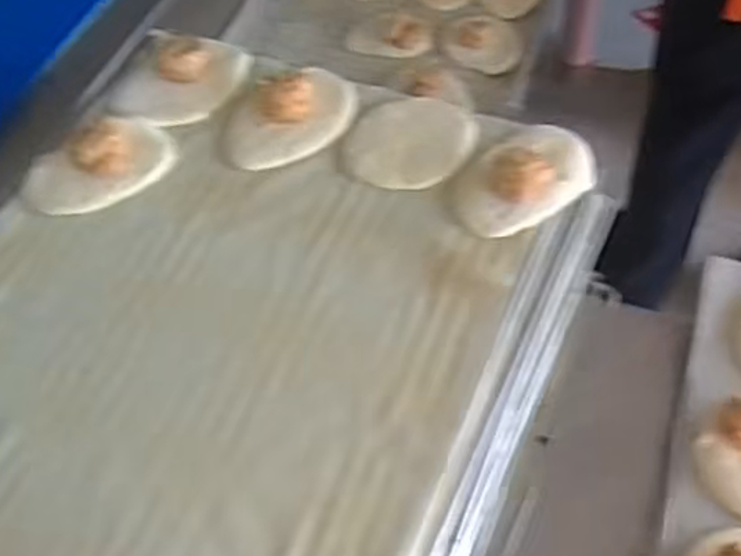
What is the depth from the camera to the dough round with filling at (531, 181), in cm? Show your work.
Edges: (455, 219), (588, 142)
Physical size across the line of sight ≈ 11.6 cm
Size in the image = sqrt((588 - 455)^2 + (219 - 142)^2) = 154 px
Focal length ≈ 930 px
Depth = focal length * physical size / size in the image = 930 * 11.6 / 154 = 70.1 cm
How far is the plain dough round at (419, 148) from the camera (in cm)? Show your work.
Edges: (342, 142), (477, 142)
Physical size across the line of sight ≈ 10.7 cm
Size in the image = 477 - 342 = 135 px
Depth = focal length * physical size / size in the image = 930 * 10.7 / 135 = 73.7 cm
